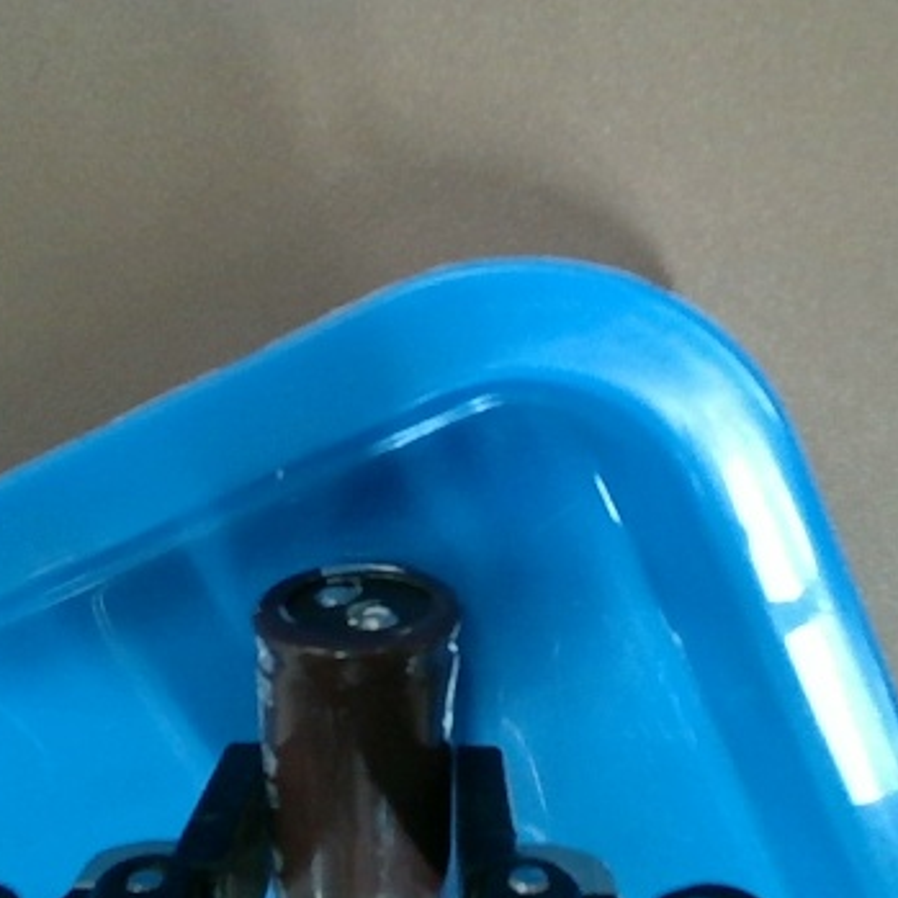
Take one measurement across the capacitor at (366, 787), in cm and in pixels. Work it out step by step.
Actual size ~ 2.7 cm
Endpoints: (266, 787), (454, 787)
Size in the image = 454 - 266 = 188 px
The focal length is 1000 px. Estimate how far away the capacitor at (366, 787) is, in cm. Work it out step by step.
Depth = focal length * actual size / size in the image = 1000 * 2.7 / 188 = 14.4 cm
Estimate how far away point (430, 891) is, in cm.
14.8
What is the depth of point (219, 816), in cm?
13.6
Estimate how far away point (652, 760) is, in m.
0.165
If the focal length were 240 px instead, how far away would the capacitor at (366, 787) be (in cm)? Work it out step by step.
Depth = focal length * actual size / size in the image = 240 * 2.7 / 188 = 3.4 cm
